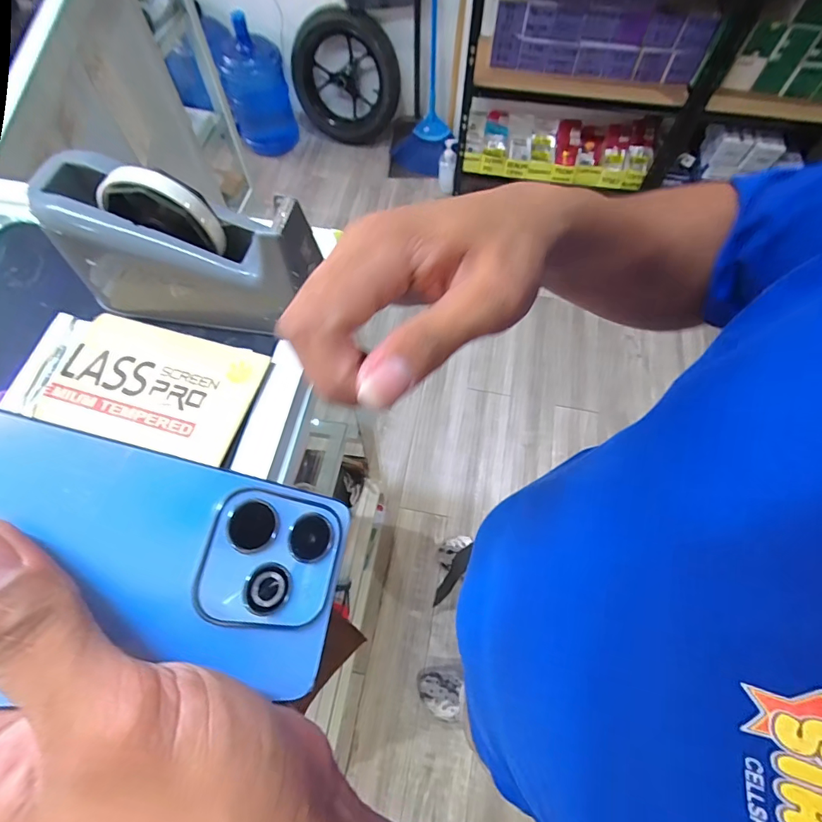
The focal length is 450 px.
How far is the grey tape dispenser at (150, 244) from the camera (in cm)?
33.7
